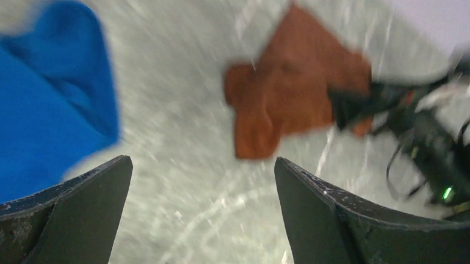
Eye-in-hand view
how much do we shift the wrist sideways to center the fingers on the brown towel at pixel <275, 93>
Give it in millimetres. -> Right 91 millimetres.
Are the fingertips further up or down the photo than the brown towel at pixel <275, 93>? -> Down.
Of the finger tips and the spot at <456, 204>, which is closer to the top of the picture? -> The finger tips.
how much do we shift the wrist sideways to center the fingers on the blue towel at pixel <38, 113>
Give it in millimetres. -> Left 172 millimetres.
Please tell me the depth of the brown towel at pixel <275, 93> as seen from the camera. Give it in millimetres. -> About 365 millimetres.
